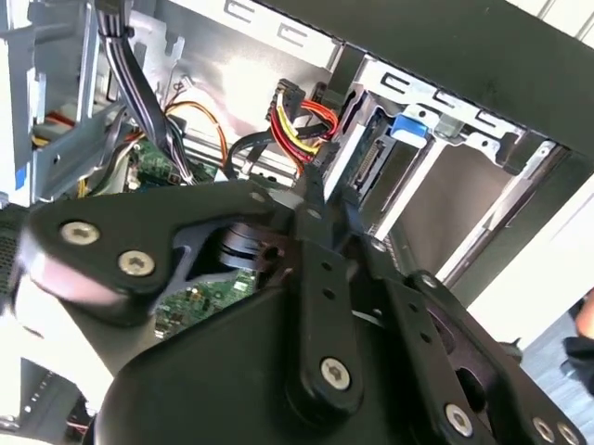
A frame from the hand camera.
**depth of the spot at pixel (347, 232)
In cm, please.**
Close to 13.7 centimetres.

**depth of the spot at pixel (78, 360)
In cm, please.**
Close to 6.5 centimetres.

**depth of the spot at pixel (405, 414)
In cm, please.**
Close to 7.1 centimetres.

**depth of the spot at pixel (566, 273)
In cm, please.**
Close to 41.1 centimetres.

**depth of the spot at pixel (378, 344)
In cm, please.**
Close to 8.6 centimetres.

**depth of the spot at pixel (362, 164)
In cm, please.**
Close to 19.6 centimetres.

